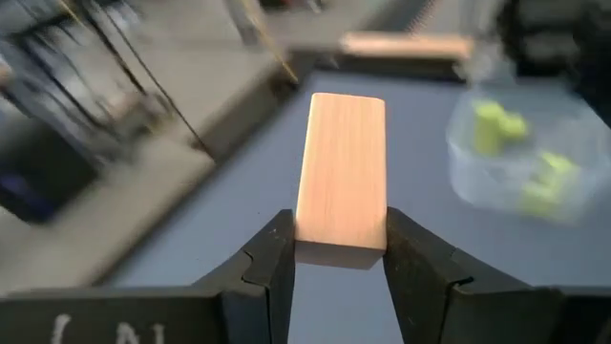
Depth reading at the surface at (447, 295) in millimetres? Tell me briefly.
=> It's 62 millimeters away.
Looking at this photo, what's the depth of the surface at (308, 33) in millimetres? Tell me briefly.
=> The depth is 3005 millimeters.
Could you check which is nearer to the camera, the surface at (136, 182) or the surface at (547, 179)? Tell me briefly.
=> Closer: the surface at (547, 179)
